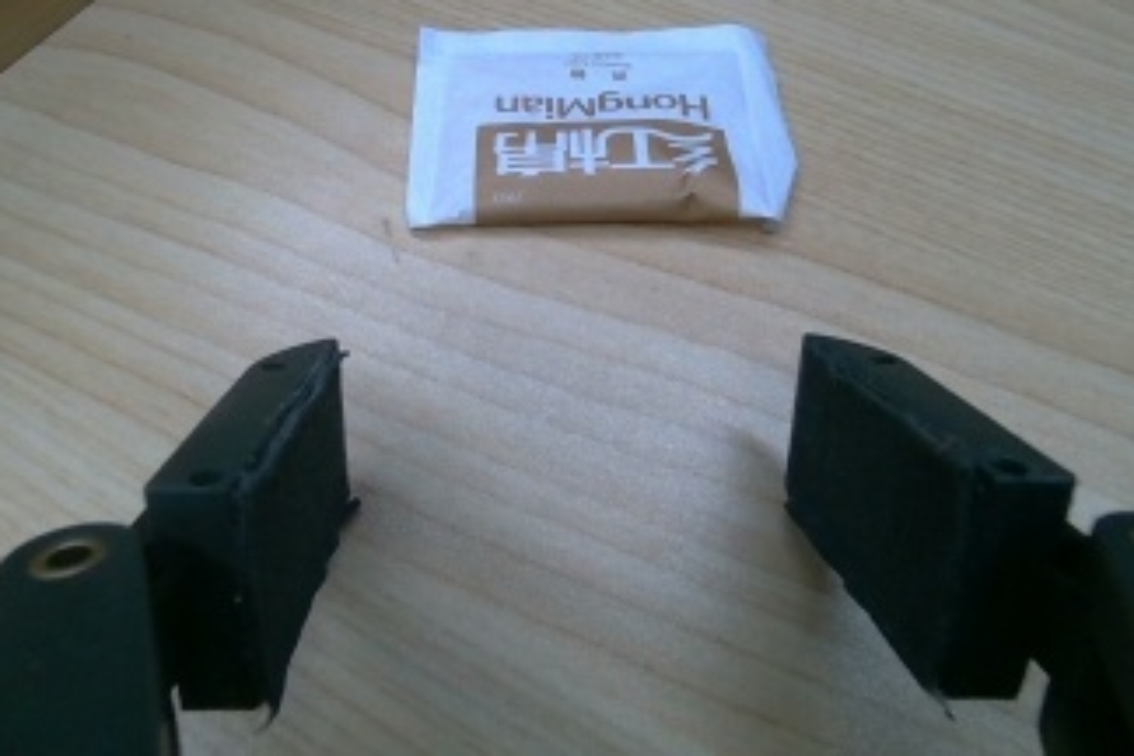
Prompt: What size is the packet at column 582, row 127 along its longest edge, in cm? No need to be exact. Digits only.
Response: 7

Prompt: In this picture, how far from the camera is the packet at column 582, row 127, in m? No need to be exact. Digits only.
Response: 0.13

